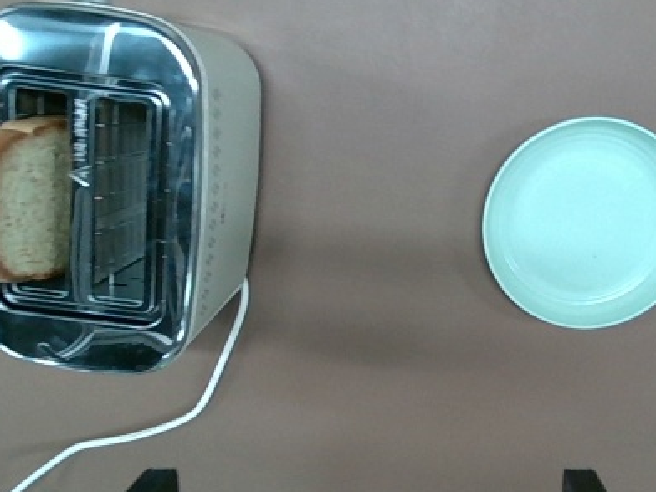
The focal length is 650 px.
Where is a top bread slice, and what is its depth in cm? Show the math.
Pixel: (17, 161)
Edges: (15, 121), (15, 281)
Size in the image = 281 - 121 = 160 px
True size: about 10.3 cm
Depth = focal length * true size / size in the image = 650 * 10.3 / 160 = 41.8 cm
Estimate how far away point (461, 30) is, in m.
0.582
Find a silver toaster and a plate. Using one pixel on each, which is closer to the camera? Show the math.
Silver toaster: at (159, 96), depth: about 41.7 cm
Plate: at (589, 225), depth: about 61.4 cm
Comparison: 41.7 < 61.4
Answer: silver toaster
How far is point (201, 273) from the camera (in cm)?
46.4
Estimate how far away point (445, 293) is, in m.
0.634
